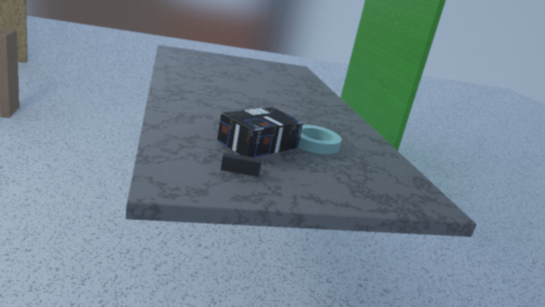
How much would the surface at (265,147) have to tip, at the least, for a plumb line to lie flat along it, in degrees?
0
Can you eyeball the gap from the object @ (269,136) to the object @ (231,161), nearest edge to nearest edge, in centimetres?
5
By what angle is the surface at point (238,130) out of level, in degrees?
90
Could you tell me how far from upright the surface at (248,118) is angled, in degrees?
90
